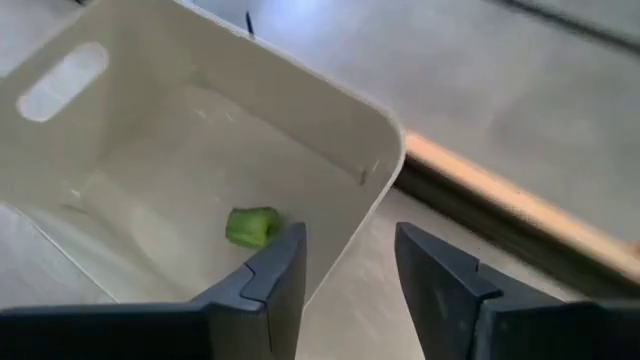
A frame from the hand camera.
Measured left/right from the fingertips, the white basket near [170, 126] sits 0.13 meters to the left.
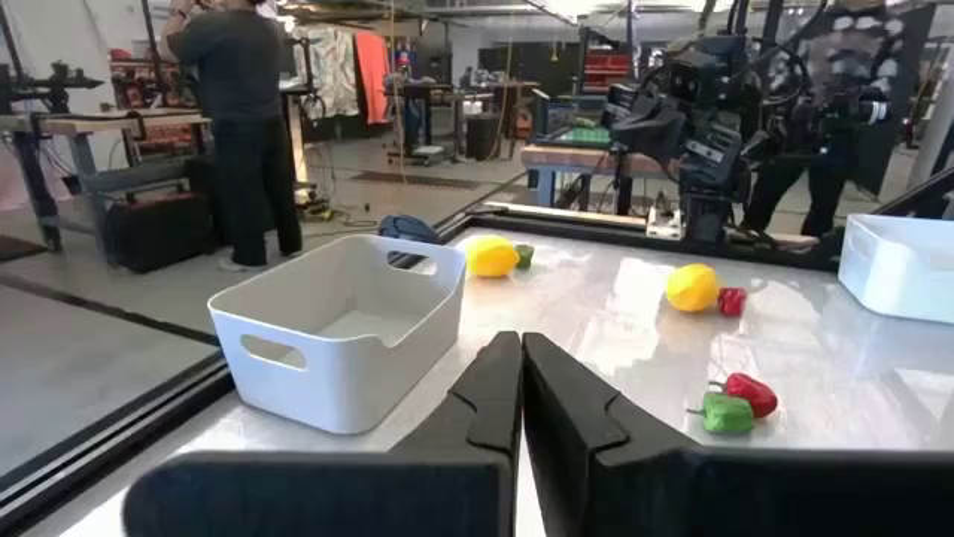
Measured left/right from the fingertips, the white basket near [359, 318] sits 0.13 meters to the left.
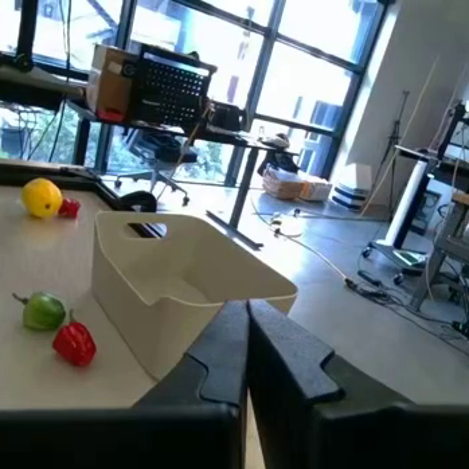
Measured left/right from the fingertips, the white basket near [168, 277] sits 0.06 meters to the left.
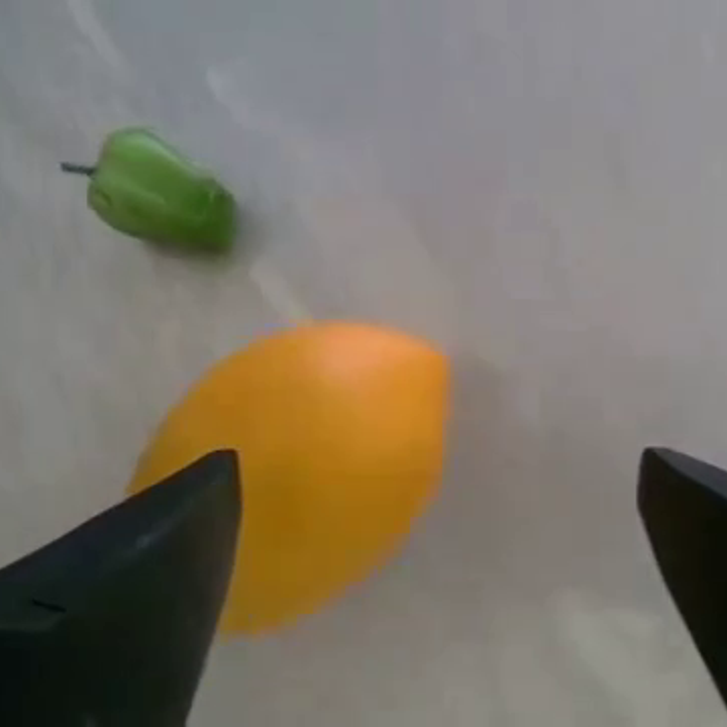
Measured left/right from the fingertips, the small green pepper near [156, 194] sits 0.07 meters to the left.
